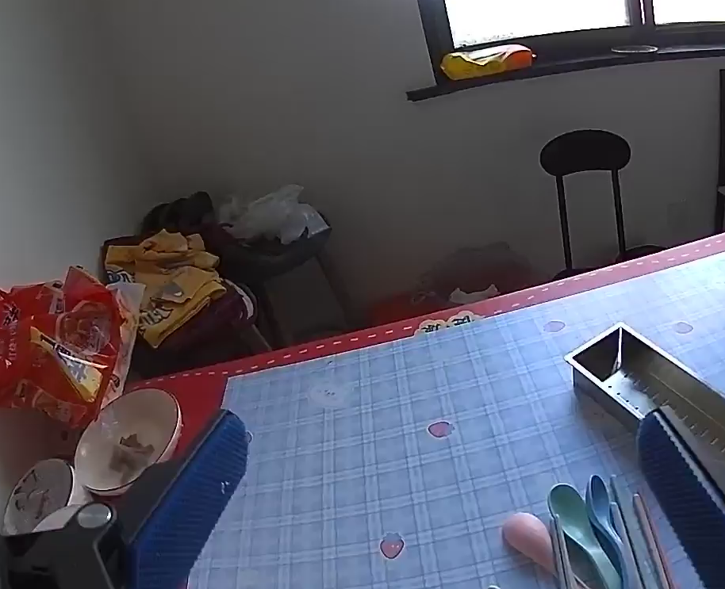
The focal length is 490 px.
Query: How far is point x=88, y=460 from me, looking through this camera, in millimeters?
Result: roughly 623 mm
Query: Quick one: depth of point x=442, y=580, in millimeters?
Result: roughly 400 mm
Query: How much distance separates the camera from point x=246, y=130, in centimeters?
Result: roughly 126.6 cm
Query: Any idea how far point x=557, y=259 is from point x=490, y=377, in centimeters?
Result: roughly 101.9 cm
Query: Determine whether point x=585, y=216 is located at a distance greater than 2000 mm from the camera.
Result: no
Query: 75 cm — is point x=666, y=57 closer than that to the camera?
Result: no
